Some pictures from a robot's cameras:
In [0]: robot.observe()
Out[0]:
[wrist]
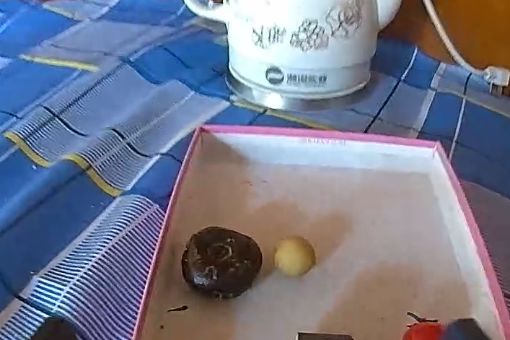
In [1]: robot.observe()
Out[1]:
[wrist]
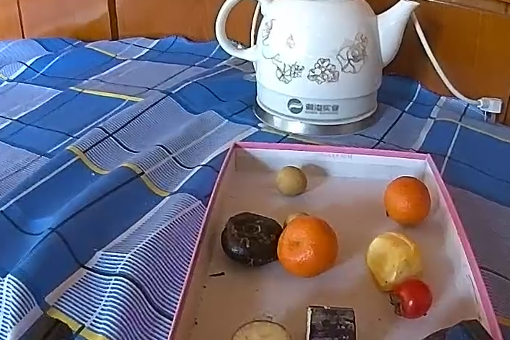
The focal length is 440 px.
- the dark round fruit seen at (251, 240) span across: 1.6 in.
